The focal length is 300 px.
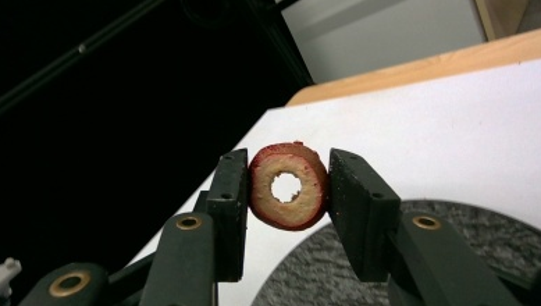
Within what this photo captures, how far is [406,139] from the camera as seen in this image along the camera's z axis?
0.306 metres

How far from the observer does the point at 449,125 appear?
0.286 meters

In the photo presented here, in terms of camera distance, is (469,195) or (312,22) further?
(312,22)

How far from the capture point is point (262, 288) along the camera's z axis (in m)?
0.237

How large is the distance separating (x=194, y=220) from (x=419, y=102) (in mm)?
336

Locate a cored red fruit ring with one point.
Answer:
(288,188)

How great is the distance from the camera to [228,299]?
283 millimetres

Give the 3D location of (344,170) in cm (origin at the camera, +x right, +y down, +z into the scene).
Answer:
(2.1, 0.5, 8.7)

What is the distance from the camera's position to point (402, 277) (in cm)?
6.6

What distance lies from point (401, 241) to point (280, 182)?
12.68 inches

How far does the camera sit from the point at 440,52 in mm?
1374

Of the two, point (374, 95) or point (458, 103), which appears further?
point (374, 95)

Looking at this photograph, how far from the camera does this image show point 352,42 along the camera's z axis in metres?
1.576

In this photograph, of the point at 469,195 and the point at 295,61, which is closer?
the point at 469,195

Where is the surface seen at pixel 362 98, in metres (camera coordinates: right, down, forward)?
(0.129, -0.077, 0.430)

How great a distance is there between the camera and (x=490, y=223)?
177 mm

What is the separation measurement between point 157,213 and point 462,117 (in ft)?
3.974

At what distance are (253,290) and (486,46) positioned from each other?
1.289 ft
